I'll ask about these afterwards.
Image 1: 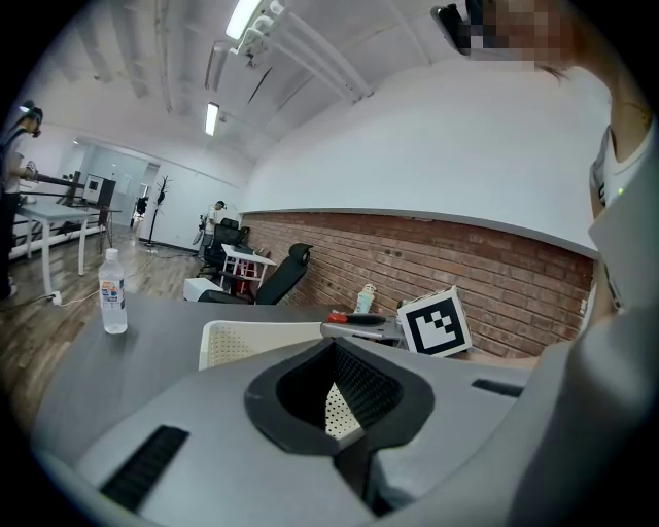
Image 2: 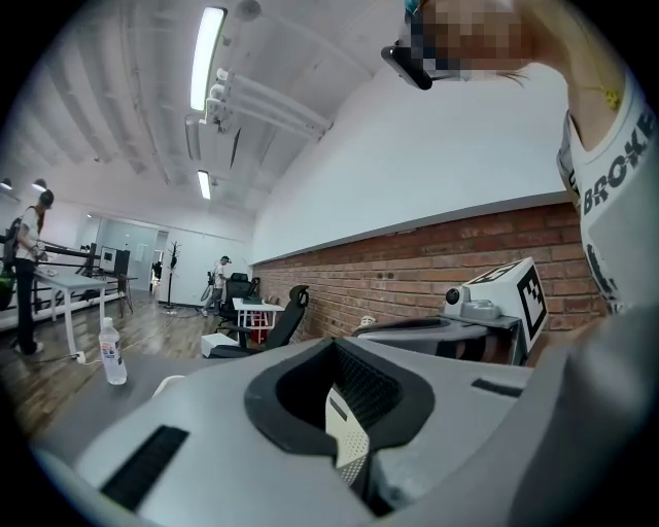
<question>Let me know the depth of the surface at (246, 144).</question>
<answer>207.3 centimetres</answer>
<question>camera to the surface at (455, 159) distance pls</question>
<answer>46.8 centimetres</answer>
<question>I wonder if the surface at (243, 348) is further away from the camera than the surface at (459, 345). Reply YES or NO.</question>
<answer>YES</answer>
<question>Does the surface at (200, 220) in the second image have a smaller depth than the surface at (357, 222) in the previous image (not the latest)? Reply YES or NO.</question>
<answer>NO</answer>
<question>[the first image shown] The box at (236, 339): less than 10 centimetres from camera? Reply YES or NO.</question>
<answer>NO</answer>
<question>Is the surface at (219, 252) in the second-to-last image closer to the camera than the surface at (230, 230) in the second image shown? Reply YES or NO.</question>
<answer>YES</answer>
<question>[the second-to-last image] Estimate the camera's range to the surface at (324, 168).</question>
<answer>137.0 centimetres</answer>
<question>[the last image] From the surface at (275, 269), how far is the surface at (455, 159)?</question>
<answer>252.7 centimetres</answer>
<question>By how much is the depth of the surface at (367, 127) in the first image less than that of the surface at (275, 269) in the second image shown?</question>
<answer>139.3 centimetres</answer>
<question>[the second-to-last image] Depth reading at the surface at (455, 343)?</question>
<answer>12.3 centimetres</answer>
